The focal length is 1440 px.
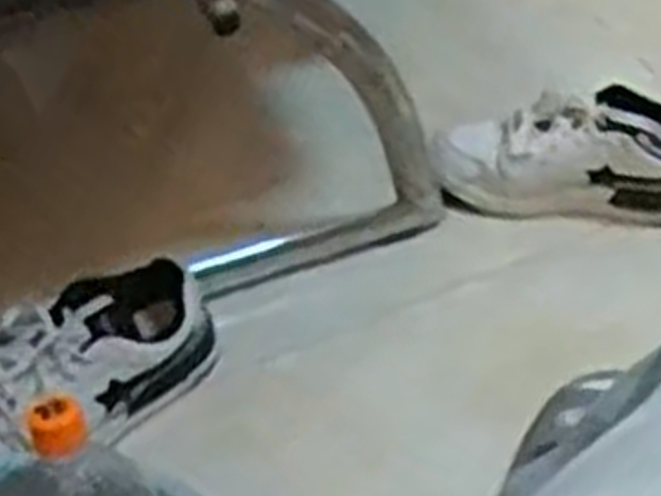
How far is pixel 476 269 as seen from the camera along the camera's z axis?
1330 mm

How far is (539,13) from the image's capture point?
1554 mm

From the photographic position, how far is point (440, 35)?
4.984ft

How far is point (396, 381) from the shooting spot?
1321 millimetres

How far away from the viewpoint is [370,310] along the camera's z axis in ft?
4.278

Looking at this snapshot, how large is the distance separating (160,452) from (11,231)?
42.2 centimetres

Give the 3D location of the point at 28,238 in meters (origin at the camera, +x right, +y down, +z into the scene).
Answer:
(-0.330, -0.010, 1.566)

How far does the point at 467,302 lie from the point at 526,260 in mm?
66

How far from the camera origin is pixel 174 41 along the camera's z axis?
153.3 cm

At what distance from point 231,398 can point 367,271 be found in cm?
16.7

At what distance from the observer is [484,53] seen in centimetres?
154.0

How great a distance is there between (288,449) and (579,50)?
56.5cm

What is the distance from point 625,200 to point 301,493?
0.399 metres

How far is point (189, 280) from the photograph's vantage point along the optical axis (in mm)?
1161

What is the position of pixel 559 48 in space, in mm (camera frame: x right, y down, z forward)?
(243, -212, 1562)

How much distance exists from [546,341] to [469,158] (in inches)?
7.40

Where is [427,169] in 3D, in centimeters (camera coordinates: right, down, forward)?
(8.7, -7.0, 130.4)

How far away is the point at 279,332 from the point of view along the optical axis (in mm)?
1269
